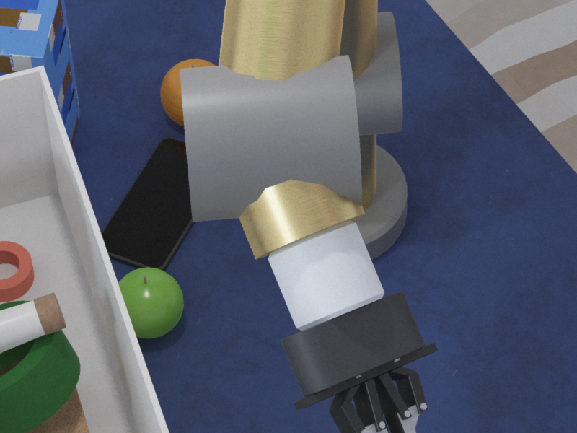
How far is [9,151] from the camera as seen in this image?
2065 millimetres

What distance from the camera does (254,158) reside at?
4.899 ft

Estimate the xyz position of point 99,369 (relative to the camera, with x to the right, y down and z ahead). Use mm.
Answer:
(-162, 131, 2008)

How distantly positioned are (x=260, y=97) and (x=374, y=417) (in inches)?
8.69

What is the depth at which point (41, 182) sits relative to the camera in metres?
2.112

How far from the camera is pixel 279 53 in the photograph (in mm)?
1509

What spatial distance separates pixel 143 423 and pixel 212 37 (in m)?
0.488

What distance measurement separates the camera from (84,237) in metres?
1.987

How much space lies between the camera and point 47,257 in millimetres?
2085

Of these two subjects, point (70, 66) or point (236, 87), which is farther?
point (70, 66)

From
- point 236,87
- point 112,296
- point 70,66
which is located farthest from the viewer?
point 70,66

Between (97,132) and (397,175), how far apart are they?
0.961ft

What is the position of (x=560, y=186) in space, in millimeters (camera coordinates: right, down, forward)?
(248, -27, 2124)

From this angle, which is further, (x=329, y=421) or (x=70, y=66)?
(x=70, y=66)

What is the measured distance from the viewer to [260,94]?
4.919 feet

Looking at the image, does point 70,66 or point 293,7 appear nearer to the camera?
point 293,7

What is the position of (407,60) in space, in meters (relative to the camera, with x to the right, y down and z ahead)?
(0.114, -0.149, 2.224)

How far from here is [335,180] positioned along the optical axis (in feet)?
4.935

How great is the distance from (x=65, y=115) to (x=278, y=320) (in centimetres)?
27.9

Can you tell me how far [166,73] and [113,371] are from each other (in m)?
0.308

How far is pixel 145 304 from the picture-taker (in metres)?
1.989

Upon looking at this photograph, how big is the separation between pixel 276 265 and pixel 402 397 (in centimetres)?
12.4

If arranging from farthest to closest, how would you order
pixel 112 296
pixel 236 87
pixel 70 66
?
pixel 70 66 → pixel 112 296 → pixel 236 87
